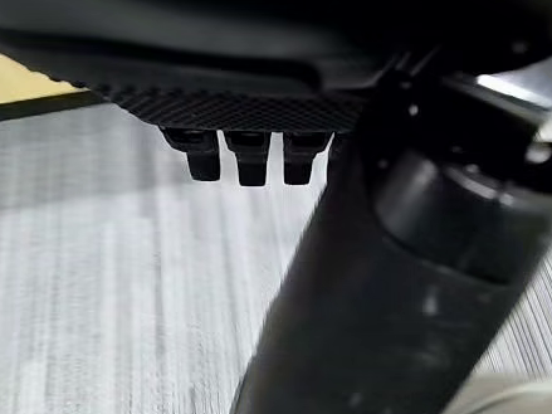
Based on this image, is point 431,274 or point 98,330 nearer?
point 431,274

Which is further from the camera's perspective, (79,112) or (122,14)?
(79,112)

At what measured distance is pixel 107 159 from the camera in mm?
739

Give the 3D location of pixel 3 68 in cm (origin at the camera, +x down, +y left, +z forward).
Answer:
(-22.9, 45.4, 65.2)

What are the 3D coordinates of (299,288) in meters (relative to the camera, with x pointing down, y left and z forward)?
(0.013, -0.004, 0.061)

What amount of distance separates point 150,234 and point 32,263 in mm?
205

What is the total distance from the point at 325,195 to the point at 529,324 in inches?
26.39

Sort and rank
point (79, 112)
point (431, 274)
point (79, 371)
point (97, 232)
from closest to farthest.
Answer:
point (431, 274)
point (79, 371)
point (97, 232)
point (79, 112)

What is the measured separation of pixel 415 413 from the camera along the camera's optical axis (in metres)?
0.062

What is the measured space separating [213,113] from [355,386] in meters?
0.058

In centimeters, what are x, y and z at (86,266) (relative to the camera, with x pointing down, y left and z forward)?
(10.2, 32.2, 64.6)

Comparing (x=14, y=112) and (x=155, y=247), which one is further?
(x=14, y=112)

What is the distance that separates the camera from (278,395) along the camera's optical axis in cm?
7.0

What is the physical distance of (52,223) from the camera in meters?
0.685

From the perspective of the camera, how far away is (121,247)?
65.8 centimetres

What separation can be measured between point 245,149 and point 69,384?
1.976 feet

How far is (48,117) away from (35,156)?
9.3cm

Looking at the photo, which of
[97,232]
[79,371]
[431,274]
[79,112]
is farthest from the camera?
[79,112]

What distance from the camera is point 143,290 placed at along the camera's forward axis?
622mm

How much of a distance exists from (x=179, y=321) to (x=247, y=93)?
58.9 cm

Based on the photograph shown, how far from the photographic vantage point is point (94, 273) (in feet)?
2.097

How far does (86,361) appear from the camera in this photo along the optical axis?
0.578m

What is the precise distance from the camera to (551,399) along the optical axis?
17.7cm
